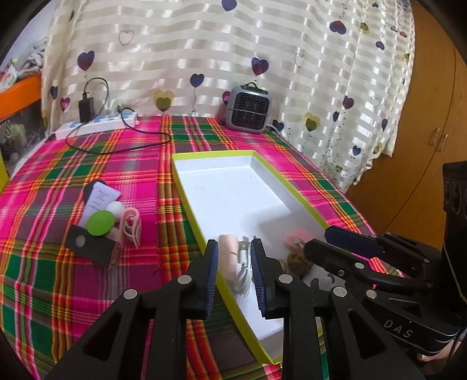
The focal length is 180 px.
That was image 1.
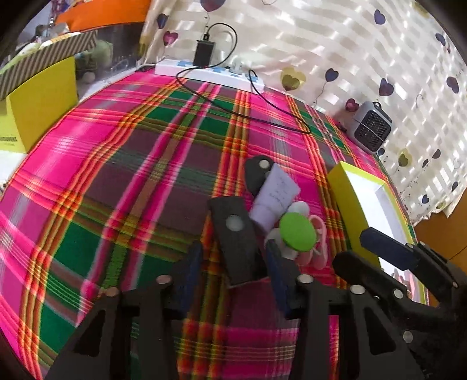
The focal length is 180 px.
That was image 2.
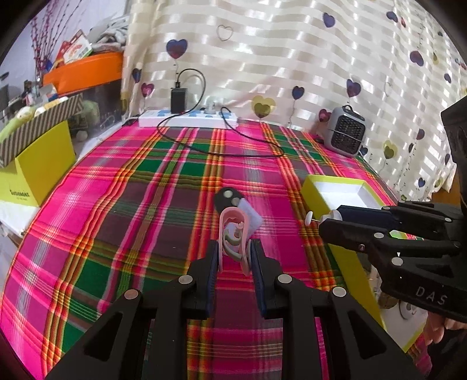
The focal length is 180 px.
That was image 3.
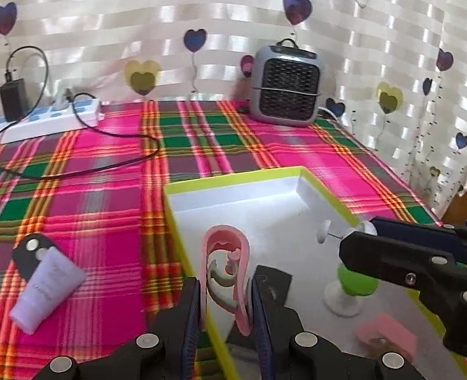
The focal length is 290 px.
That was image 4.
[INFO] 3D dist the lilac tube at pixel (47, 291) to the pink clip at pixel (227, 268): 14 centimetres
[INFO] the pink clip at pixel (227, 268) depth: 12 centimetres
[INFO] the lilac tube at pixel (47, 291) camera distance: 16 centimetres
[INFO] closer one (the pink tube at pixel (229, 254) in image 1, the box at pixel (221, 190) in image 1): the pink tube
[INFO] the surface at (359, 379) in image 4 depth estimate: 6 centimetres
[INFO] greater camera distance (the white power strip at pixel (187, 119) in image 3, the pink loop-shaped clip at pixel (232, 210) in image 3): the white power strip
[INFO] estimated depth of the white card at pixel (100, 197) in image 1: 17 centimetres
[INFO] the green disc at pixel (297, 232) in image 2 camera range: 13 centimetres
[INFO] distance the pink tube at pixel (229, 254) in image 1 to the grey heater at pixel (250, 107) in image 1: 41 centimetres
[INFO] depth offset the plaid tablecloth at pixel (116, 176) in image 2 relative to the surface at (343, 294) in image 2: 8 centimetres
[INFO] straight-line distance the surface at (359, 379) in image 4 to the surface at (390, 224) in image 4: 10 centimetres
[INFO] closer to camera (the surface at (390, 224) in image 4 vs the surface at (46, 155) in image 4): the surface at (390, 224) in image 4
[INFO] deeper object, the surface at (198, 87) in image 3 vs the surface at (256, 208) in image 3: the surface at (198, 87) in image 3
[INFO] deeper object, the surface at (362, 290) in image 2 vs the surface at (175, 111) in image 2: the surface at (175, 111) in image 2
